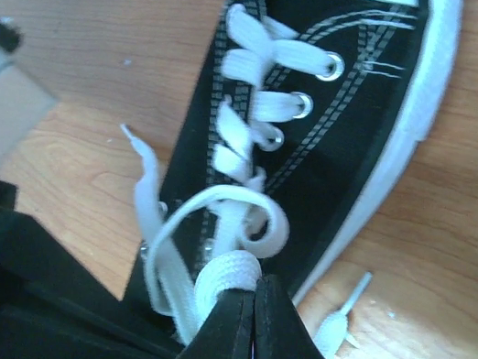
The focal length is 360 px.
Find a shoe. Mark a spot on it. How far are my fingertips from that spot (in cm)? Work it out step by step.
Where the fingertips would meet: pixel (258, 296), depth: about 9.5 cm
Shoe: pixel (325, 72), depth: about 11.9 cm
Forward = object depth - fingertip depth = 11.9 - 9.5 = 2.4 cm
Right of the fingertips: about 2.3 cm
Down from the fingertips: about -6.6 cm
Distance = sqrt(forward^2 + right^2 + down^2) = sqrt(2.4^2 + 2.3^2 + (-6.6)^2) = 7.4 cm
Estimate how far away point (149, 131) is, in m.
0.204
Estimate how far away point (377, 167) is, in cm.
11.6
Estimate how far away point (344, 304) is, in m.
0.140
